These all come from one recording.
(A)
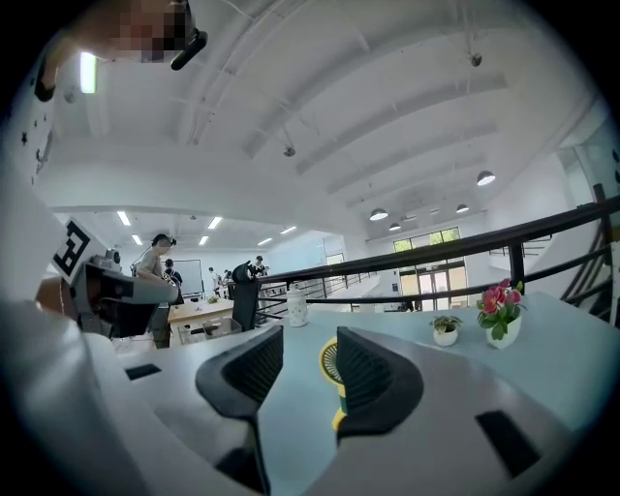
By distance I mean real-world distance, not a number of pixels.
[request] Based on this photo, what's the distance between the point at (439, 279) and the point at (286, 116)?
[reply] about 7.55 m
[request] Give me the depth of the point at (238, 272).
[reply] about 1.12 m
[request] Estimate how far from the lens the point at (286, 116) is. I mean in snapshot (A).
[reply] about 1.85 m
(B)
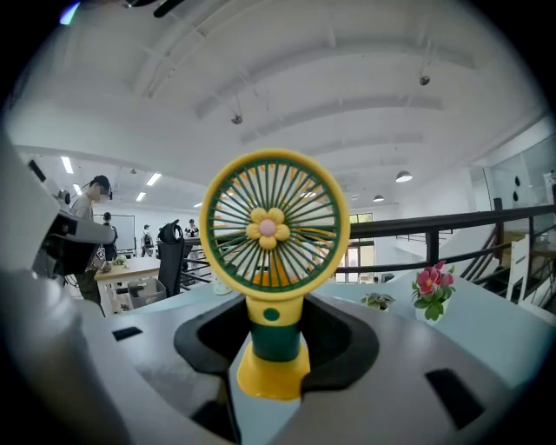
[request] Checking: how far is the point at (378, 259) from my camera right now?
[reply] about 5.24 m
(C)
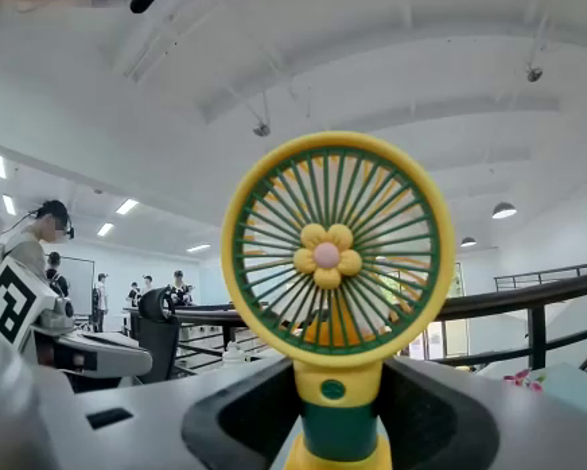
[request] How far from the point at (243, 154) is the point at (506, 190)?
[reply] about 6.15 m
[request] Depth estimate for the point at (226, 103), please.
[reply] about 2.47 m
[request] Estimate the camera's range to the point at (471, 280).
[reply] about 4.35 m
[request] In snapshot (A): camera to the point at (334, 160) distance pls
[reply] about 3.30 m
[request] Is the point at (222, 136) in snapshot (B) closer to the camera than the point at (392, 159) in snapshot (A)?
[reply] yes
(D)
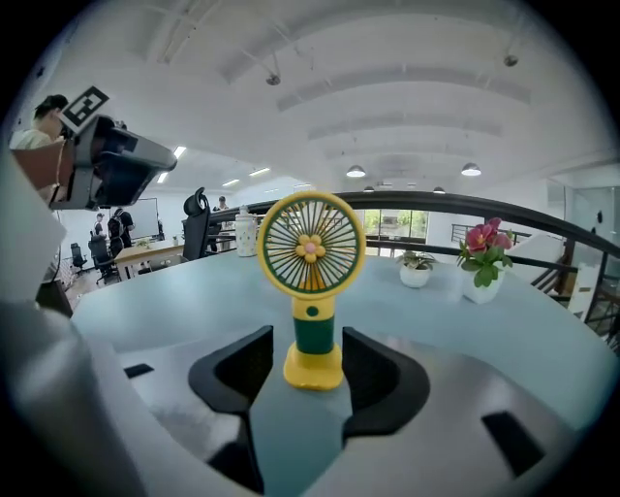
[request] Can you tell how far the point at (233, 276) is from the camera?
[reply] about 0.36 m
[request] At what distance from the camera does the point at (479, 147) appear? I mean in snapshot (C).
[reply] about 2.75 m
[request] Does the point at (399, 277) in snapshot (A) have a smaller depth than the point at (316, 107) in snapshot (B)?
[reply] no
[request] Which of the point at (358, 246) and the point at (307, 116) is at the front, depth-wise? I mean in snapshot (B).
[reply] the point at (307, 116)
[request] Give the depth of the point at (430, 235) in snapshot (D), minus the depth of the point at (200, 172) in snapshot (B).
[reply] 2.96 m
